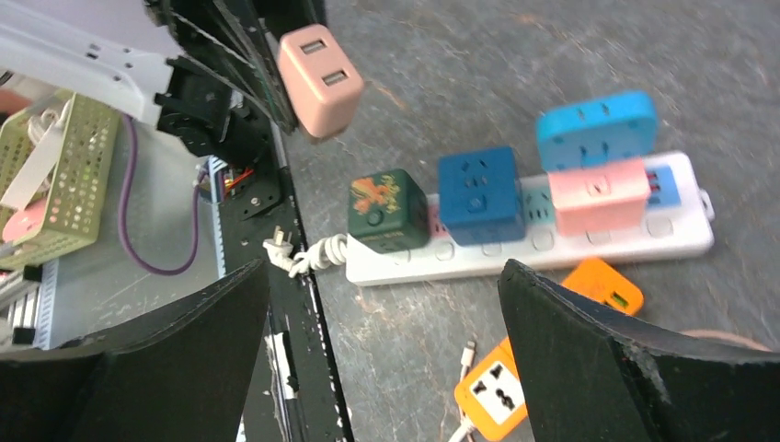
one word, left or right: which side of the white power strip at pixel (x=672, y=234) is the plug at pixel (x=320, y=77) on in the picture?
left
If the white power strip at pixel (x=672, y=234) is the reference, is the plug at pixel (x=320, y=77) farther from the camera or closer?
closer
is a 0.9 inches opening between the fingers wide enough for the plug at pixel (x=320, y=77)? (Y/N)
N
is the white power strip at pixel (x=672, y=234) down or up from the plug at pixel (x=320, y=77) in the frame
down
